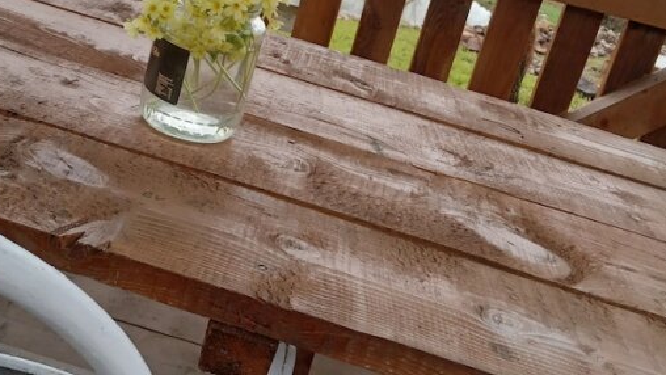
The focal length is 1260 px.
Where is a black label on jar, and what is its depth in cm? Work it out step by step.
Pixel: (167, 70)
Edges: (167, 41), (167, 101)
Size in the image = 101 - 41 = 60 px
Actual size ~ 4.9 cm
Depth = focal length * actual size / size in the image = 1260 * 4.9 / 60 = 102.9 cm
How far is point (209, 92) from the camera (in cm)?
102.8
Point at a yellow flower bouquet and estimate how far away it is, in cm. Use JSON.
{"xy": [203, 38], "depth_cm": 99.9}
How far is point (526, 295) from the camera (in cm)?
92.7
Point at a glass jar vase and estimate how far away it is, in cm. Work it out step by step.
Pixel: (198, 89)
Edges: (143, 117), (258, 54)
Size in the image = sqrt((258 - 143)**2 + (117 - 54)**2) = 131 px
Actual size ~ 10.7 cm
Depth = focal length * actual size / size in the image = 1260 * 10.7 / 131 = 102.9 cm
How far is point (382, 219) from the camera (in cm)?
97.4
